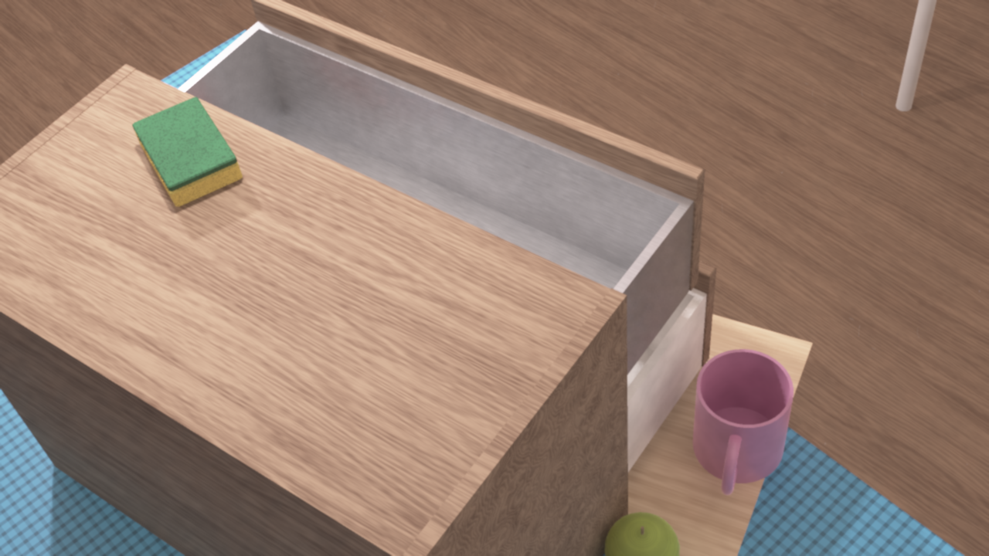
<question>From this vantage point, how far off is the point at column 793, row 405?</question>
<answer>186.6 centimetres</answer>
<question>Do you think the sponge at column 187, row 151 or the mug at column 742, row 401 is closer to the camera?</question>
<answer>the sponge</answer>
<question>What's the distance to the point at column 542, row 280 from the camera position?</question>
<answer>86.2 centimetres</answer>
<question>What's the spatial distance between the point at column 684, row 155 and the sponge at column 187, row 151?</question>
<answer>141.4 centimetres</answer>
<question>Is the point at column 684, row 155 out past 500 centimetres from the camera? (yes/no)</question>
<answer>no</answer>
